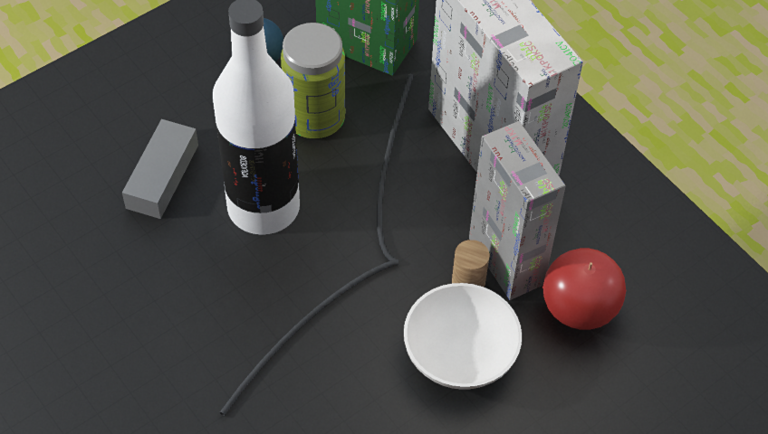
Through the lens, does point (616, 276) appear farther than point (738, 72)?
No

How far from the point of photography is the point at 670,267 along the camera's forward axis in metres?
1.46

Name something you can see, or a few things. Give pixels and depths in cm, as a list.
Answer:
- bottle (256,128): 132.0 cm
- box (502,75): 135.5 cm

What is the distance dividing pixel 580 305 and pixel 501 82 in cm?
22.7

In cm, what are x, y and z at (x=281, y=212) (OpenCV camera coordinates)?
(-10.5, -0.4, 144.8)

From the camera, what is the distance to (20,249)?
145.5 centimetres

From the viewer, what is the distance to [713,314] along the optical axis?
4.682 feet

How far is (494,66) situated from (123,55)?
1.526ft

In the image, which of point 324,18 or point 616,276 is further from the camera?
point 324,18

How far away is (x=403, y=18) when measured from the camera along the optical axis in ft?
5.05

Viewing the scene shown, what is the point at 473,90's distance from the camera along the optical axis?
56.41 inches

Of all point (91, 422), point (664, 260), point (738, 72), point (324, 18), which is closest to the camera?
point (91, 422)

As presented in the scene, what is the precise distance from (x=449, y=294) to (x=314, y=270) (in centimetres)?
14.3

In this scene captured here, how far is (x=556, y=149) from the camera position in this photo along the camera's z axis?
1.44m

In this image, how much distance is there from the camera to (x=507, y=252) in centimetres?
138.3

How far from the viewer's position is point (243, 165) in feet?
4.50

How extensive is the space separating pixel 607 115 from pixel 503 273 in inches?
50.62

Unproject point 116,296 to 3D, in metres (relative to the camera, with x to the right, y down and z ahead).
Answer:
(-0.268, 0.079, 1.426)
